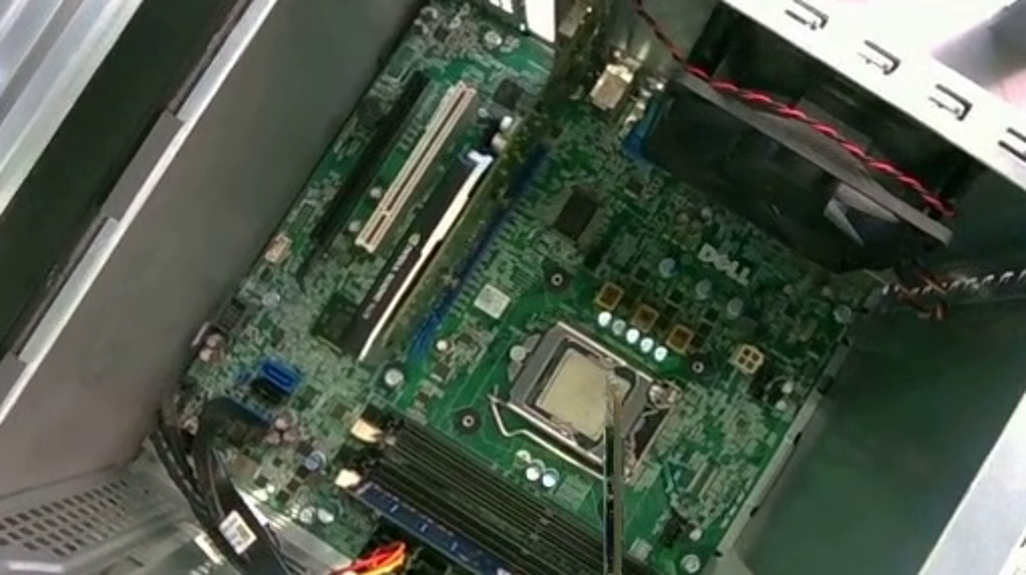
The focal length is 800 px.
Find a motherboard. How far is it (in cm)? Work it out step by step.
Pixel: (481, 262)
Opposite edges: (302, 194), (754, 499)
Apparent size = √((754 - 302)² + (499 - 194)²) = 545 px
Actual size ≈ 24.6 cm
Distance from the camera = focal length · actual size / apparent size = 800 · 24.6 / 545 = 36.1 cm
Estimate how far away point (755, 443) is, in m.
0.36
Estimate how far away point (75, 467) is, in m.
0.32
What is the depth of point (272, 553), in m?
0.28
